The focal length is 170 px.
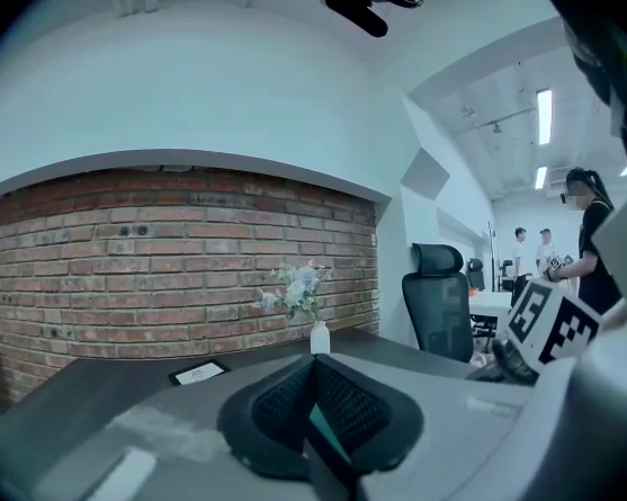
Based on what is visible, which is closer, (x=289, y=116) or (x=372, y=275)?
(x=289, y=116)

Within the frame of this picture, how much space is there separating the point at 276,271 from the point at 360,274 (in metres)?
0.439

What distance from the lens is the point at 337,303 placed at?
0.749m

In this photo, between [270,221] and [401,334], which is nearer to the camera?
[270,221]

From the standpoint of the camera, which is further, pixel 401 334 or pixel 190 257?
pixel 401 334

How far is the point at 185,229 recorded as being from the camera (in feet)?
1.606

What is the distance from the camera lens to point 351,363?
89mm

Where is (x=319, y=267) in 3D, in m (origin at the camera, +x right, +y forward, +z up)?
(0.024, 0.722, -0.072)

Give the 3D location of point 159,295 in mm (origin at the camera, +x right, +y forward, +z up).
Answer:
(-498, 417, -136)

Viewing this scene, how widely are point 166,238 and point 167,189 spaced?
0.175 m

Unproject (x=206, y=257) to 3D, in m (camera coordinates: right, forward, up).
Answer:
(-0.361, 0.515, -0.018)

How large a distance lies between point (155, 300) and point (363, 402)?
643mm

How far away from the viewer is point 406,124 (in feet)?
2.394

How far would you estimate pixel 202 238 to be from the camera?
0.515m

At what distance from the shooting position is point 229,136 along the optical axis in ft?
1.527

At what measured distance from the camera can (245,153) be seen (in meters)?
0.490

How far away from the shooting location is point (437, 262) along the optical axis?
704 millimetres

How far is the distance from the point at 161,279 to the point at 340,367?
2.018 feet

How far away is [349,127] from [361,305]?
89.8 cm

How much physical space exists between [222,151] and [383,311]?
1007mm

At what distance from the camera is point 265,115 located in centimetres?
53.6

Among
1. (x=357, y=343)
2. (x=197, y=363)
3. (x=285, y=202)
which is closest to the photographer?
(x=197, y=363)

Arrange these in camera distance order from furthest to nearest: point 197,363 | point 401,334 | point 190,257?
point 401,334, point 190,257, point 197,363
